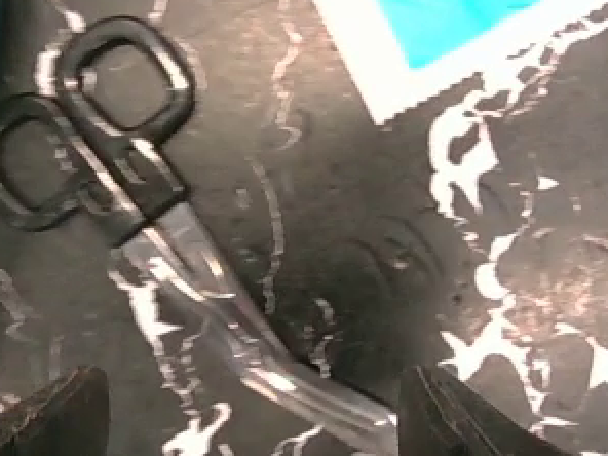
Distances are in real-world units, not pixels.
A straight line from the spot at pixel (578, 220) to the spot at pixel (387, 130) would be five centimetres long.
The straight-line distance between the spot at pixel (454, 259) and the spot at pixel (302, 442) is seven centimetres.
The range from the camera to the spot at pixel (358, 452) is twenty-two centimetres.
The distance between the camera and the spot at pixel (321, 132) comes out to twenty-one centimetres.
